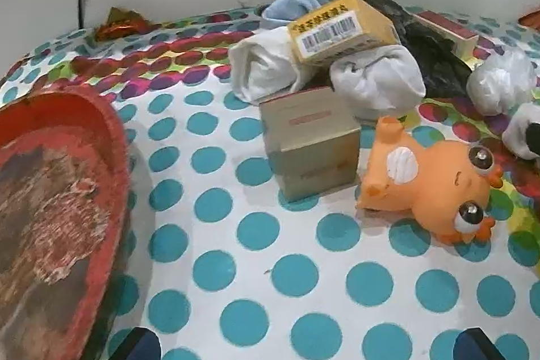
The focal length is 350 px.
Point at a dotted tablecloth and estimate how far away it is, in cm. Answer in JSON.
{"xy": [309, 299], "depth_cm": 17.0}
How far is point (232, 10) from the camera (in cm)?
34.7
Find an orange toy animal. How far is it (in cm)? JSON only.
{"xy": [431, 179], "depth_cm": 16.1}
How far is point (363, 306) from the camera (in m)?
0.17
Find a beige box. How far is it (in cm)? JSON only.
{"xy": [312, 139], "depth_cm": 16.9}
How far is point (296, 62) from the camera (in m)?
0.21
